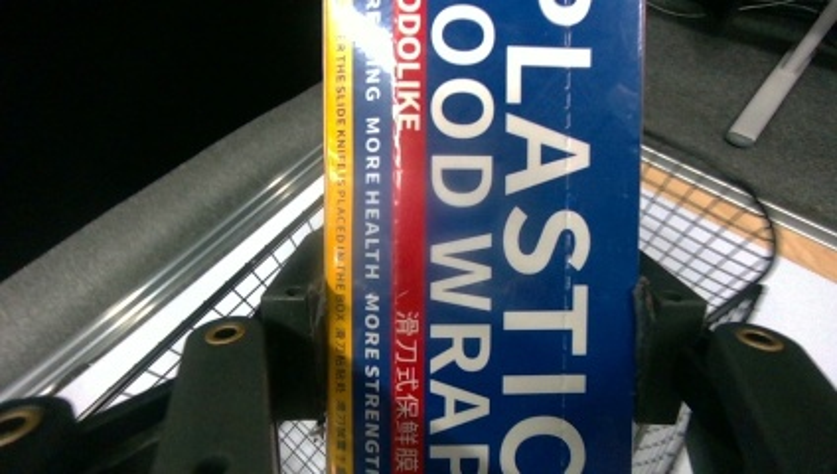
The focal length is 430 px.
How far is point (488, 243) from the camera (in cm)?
6.1
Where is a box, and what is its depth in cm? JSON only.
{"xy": [484, 93], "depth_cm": 6.0}
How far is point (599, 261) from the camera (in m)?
0.062
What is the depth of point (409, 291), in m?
0.062
